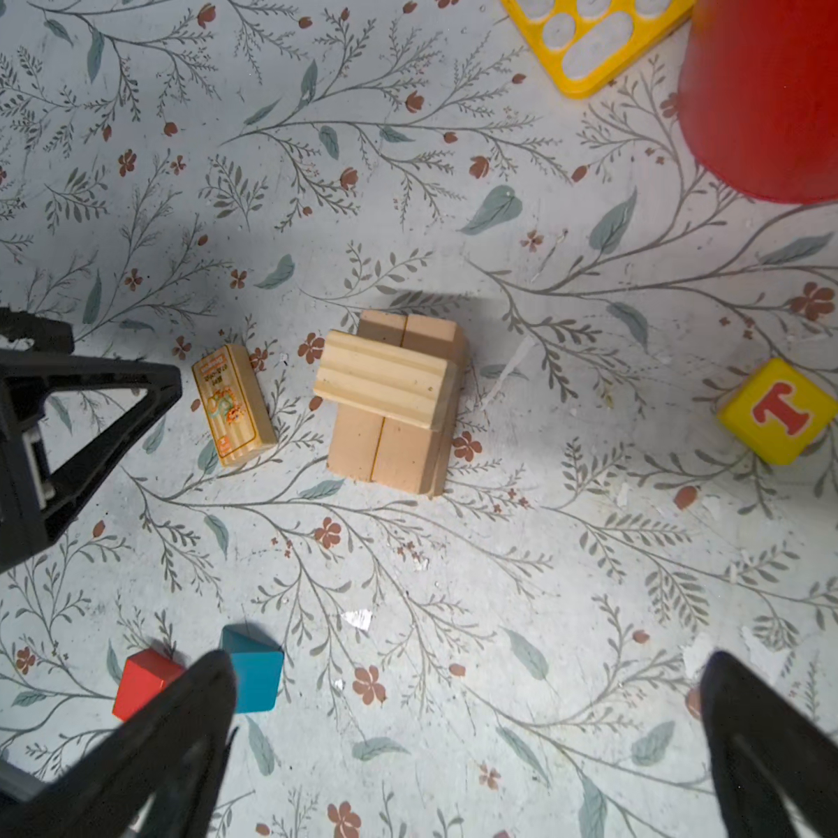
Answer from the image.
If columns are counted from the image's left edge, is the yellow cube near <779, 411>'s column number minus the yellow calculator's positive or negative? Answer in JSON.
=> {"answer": "positive"}
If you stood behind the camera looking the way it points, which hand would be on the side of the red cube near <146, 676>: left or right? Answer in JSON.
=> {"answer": "left"}
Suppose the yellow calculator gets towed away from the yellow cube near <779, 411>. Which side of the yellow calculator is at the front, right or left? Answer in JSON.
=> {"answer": "left"}
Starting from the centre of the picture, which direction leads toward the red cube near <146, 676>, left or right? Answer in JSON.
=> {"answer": "left"}
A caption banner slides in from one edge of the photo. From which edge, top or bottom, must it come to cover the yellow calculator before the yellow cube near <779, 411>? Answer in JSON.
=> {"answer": "top"}
